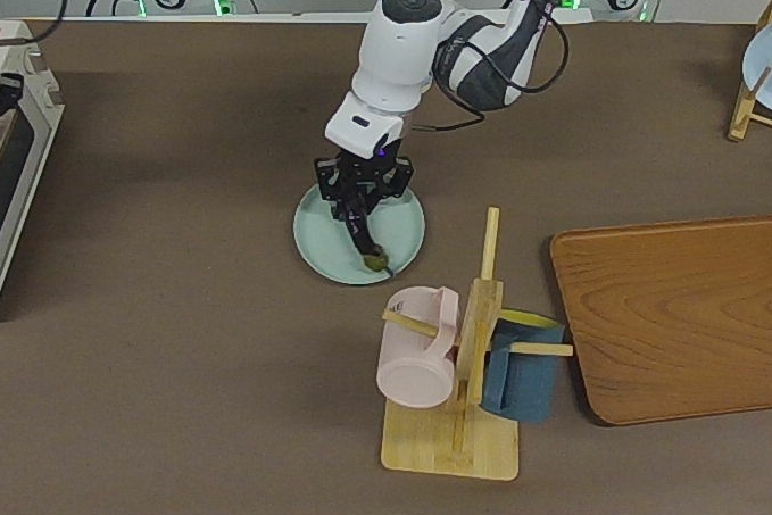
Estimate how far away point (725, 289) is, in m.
0.950
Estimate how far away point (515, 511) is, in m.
0.787
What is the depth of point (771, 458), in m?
0.827
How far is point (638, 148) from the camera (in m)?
1.092
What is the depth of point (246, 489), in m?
0.802
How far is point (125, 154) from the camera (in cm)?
107.1
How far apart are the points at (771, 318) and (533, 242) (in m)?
0.323
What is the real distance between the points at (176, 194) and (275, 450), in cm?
39.8
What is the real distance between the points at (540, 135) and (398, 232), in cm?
28.7
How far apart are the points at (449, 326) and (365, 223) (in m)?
0.315
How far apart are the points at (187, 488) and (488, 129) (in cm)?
65.3
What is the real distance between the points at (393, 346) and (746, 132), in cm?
71.5
